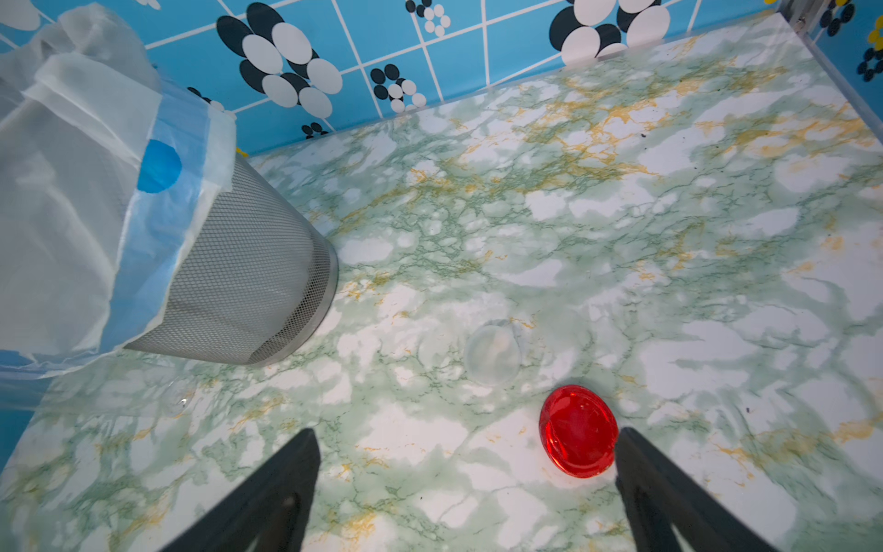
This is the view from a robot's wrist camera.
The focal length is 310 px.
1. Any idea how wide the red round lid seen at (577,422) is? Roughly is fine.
6 centimeters
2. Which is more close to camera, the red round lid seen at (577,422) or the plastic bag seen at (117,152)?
The plastic bag
